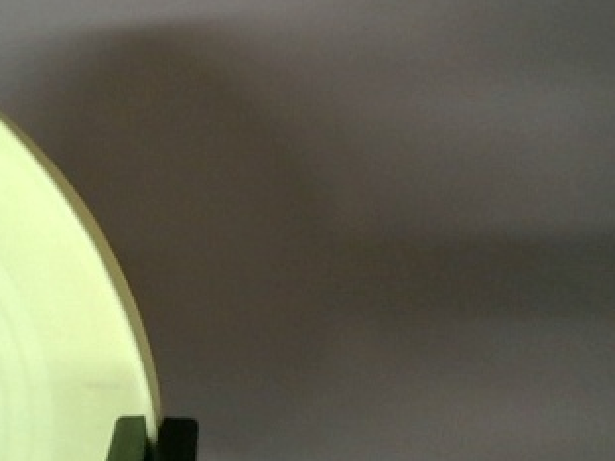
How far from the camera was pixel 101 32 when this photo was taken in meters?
0.275

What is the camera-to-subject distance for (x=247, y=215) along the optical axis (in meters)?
0.296

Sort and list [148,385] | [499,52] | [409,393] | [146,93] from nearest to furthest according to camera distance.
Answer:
[148,385], [499,52], [146,93], [409,393]

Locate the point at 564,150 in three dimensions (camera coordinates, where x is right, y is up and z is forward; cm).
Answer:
(8.7, 2.8, 27.1)

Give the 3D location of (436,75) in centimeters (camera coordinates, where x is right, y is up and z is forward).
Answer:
(4.4, 5.3, 26.7)

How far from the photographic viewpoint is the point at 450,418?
319 millimetres

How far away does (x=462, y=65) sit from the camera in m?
0.264

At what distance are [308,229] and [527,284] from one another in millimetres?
82

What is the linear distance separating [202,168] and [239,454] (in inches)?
5.21

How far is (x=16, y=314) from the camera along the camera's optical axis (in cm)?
17.7

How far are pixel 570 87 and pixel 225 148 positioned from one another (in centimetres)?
12.1

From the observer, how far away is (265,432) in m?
0.334

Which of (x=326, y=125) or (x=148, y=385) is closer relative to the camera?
(x=148, y=385)

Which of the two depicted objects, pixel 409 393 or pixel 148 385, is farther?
pixel 409 393

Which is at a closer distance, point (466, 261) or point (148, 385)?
point (148, 385)

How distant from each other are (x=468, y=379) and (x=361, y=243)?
7.0cm

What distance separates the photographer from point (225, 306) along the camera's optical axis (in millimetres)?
313

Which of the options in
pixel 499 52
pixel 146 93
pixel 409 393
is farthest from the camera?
pixel 409 393

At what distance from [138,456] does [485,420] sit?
8.16 inches

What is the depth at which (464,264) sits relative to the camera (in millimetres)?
293

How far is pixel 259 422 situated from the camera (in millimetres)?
333

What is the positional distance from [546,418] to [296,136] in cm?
14.8

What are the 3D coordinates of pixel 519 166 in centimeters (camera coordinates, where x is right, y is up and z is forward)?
(7.3, 2.3, 27.6)
